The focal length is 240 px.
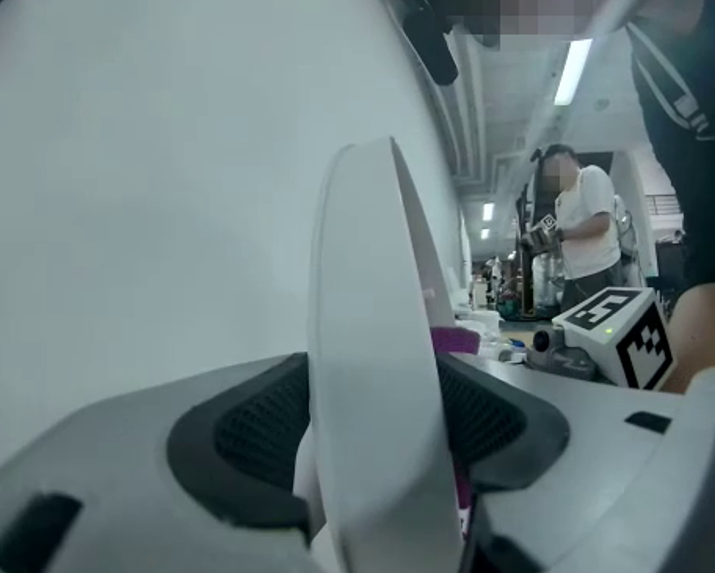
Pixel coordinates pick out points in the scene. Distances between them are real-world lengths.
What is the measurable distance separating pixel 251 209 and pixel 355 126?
0.490m

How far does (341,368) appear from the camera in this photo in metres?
0.090

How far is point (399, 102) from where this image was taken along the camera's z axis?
1014 mm

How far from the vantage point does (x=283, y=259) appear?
1.406ft

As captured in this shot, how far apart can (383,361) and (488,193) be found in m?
4.734

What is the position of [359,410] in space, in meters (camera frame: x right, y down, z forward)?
(0.000, 0.046, 0.086)

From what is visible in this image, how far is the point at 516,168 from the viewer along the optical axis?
9.392 feet

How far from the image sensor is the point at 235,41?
0.250 meters

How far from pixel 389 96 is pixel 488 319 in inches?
42.71

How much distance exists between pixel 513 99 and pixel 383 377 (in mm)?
3045

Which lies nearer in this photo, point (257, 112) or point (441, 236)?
point (257, 112)

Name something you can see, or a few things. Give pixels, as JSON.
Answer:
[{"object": "person", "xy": [587, 226]}]

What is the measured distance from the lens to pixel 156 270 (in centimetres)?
24.2

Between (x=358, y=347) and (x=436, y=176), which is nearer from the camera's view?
(x=358, y=347)

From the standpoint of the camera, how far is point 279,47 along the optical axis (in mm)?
332

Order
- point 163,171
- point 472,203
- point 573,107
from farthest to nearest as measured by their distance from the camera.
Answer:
point 472,203, point 573,107, point 163,171

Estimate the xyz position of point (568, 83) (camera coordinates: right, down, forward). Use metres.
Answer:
(1.809, -1.649, 1.099)

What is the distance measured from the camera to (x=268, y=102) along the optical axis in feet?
1.138
